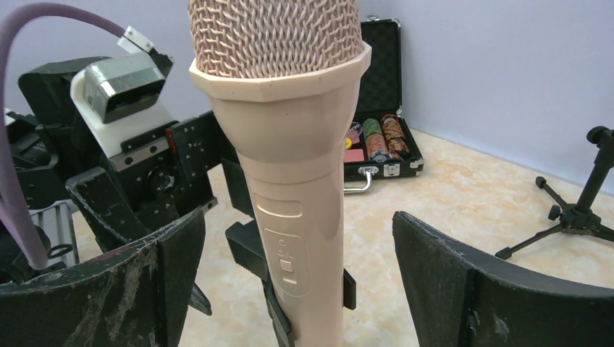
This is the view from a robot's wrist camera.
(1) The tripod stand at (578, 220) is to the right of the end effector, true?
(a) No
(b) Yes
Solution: (b)
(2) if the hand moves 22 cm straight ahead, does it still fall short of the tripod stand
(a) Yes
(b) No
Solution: (b)
